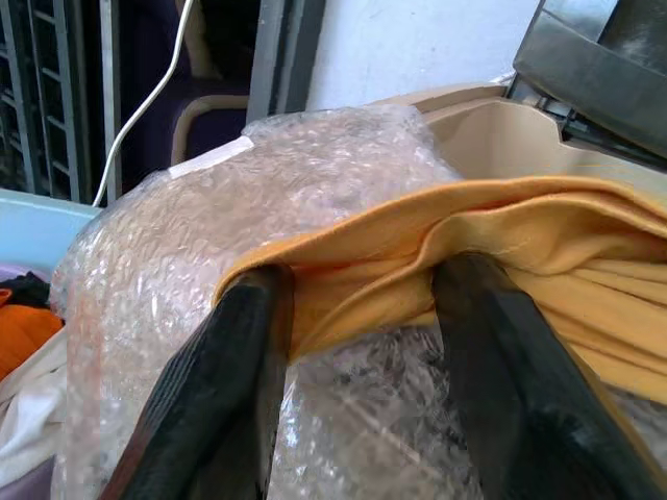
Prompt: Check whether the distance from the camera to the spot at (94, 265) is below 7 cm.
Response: no

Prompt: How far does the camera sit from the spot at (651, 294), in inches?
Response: 3.6 in

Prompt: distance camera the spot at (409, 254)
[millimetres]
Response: 93 mm

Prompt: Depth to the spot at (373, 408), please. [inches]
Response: 3.7 in

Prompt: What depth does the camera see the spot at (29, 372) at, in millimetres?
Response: 326 mm

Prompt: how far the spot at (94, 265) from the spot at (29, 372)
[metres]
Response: 0.258 m

